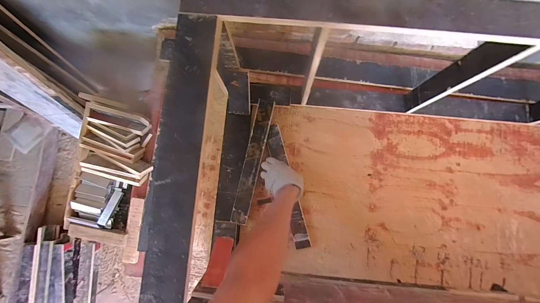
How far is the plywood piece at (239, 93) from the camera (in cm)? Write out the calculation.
Opposite edges: (238, 71), (239, 114)
True size ≈ 12.6 cm
Size in the image = sqrt((239 - 238)^2 + (114 - 71)^2) = 43 px
Focal length ≈ 230 px
Depth = focal length * true size / size in the image = 230 * 12.6 / 43 = 67.4 cm
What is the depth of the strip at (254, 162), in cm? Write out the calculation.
Opposite edges: (267, 102), (238, 224)
True size ≈ 37.2 cm
Size in the image = sqrt((267 - 238)^2 + (224 - 102)^2) = 125 px
Depth = focal length * true size / size in the image = 230 * 37.2 / 125 = 68.4 cm
